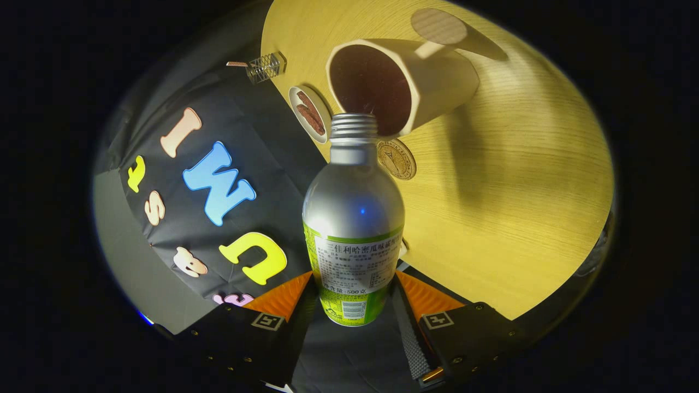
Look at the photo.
<question>Estimate how far from the lens point (x=298, y=167) is.</question>
<answer>Measured from the camera, point (x=298, y=167) is 73.8 cm away.</answer>
<question>More than 17 cm between the camera and the silver bottle at (x=354, y=219)?</question>
<answer>No.</answer>
<question>Along the viewing direction, how far away is point (x=426, y=212)?</question>
<answer>Point (x=426, y=212) has a depth from the camera of 37.4 cm.</answer>
<question>Determine whether point (x=475, y=220) or the wooden table at (x=507, y=207) is closer to the camera.</question>
<answer>Looking at point (x=475, y=220) and the wooden table at (x=507, y=207), what sits nearer the lens is the wooden table at (x=507, y=207).</answer>
<question>Which one is farther, camera-wise: the small white dish at (x=310, y=115) or the round brown coaster at (x=396, y=159)?</question>
<answer>Of the small white dish at (x=310, y=115) and the round brown coaster at (x=396, y=159), the one with the larger depth is the small white dish.</answer>
<question>Measure the straight-line distance from the round brown coaster at (x=396, y=159) to the small white dish at (x=310, y=115).</question>
<answer>The 3D distance between the round brown coaster at (x=396, y=159) and the small white dish at (x=310, y=115) comes to 30.1 cm.</answer>
<question>What depth does the camera see point (x=374, y=248) at?</question>
<answer>As far as I can tell, point (x=374, y=248) is 9.3 cm from the camera.</answer>
